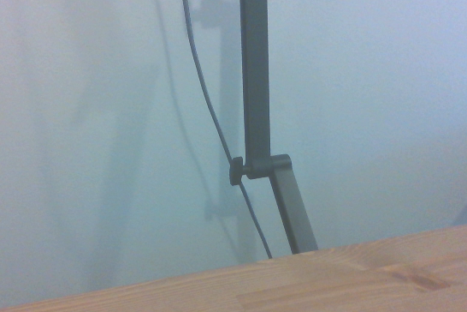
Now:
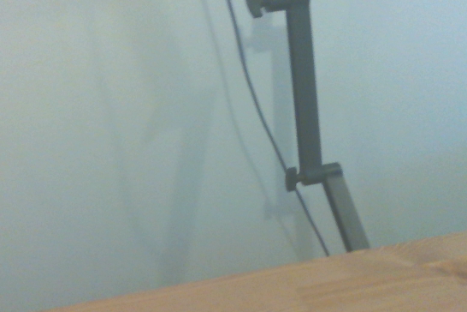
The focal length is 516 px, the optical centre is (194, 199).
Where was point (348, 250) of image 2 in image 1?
[295, 253]
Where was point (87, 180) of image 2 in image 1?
[1, 167]
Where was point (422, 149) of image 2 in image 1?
[373, 148]
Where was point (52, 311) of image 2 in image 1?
out of view
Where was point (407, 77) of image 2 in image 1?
[360, 69]
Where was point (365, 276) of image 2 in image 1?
[315, 282]
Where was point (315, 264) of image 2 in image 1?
[258, 267]
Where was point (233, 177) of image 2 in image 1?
[173, 169]
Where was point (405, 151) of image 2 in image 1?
[356, 149]
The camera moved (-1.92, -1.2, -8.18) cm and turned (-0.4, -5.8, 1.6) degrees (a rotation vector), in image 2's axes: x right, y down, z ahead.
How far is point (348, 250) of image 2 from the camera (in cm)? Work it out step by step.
In image 1: (295, 253)
Lens distortion: small
With the camera's turn undone = (295, 253) rotated by (0.4, 5.8, -1.6) degrees = (352, 247)
Shift in x = 352 - 348 = 4 px, too small to triangulate
Depth by eye ~ 62.6 cm
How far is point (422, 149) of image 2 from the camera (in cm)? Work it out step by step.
In image 1: (373, 148)
Lens distortion: small
With the camera's turn undone = (373, 148) rotated by (0.4, 5.8, -1.6) degrees = (432, 136)
Shift in y = 136 - 149 = -13 px
Pixels from centre = 136 - 199 = -63 px
Depth = (focal length * move down - pixels from centre * move ahead) / shift = (516 * (-1.2) - (-63) * (-8.18)) / (-13) = (-619.2 - 515.34) / (-13) = -1134.54 / (-13) = 87.3 cm
